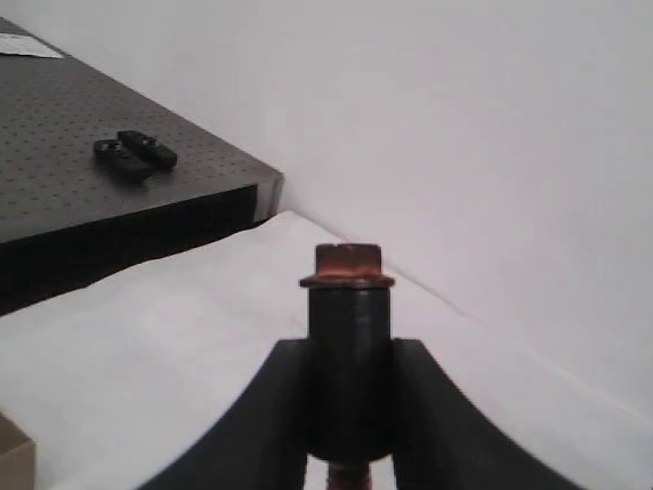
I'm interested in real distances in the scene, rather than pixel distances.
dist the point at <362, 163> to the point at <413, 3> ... 0.22 m
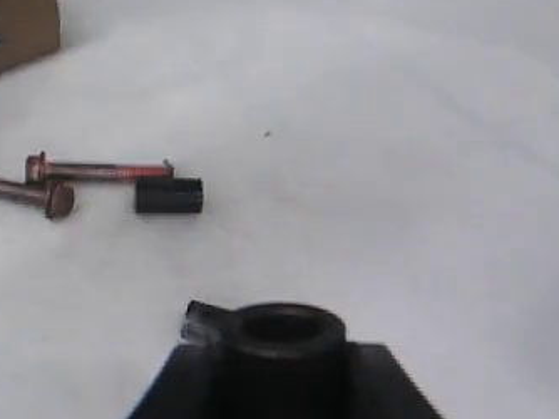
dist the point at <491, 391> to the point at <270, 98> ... 0.21 m
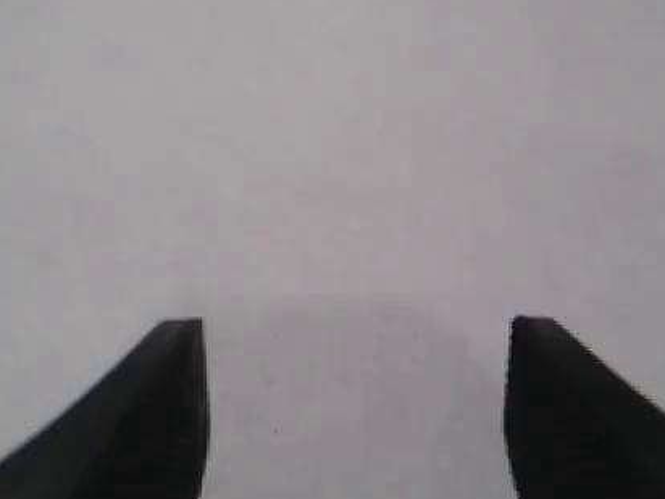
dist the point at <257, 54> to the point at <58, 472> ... 0.19 m
